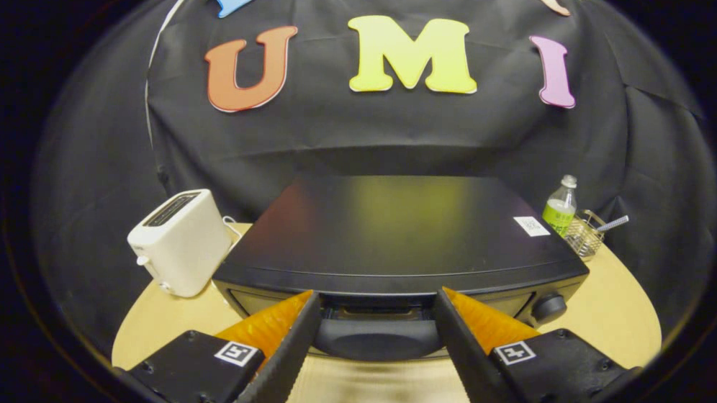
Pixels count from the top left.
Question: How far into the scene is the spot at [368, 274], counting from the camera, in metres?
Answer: 0.153 m.

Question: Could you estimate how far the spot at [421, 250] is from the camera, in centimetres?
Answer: 17.2 cm.

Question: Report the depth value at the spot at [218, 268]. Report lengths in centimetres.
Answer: 16.4 cm.

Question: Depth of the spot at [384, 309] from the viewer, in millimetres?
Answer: 141 mm.

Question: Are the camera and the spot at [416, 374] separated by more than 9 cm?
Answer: Yes.

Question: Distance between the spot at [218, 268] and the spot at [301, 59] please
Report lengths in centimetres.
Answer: 59.7 cm.

